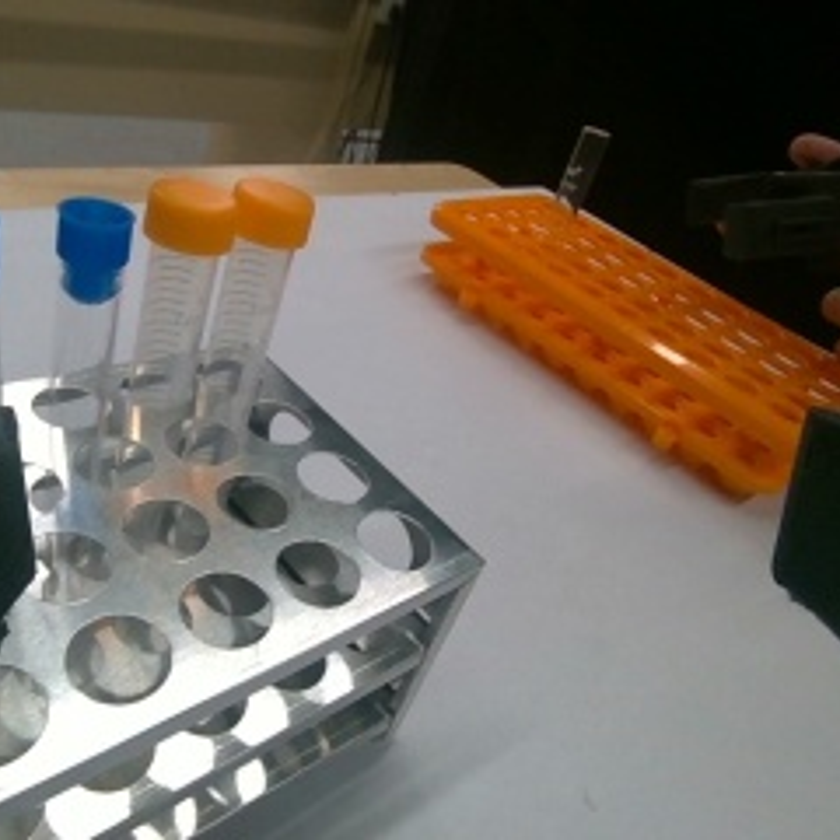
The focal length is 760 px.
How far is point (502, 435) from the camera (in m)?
0.364
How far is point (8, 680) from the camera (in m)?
0.128
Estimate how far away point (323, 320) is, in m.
0.408
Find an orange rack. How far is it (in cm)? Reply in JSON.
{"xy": [712, 376], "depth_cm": 36.0}
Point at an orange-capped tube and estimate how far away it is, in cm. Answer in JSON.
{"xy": [190, 204], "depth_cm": 16.7}
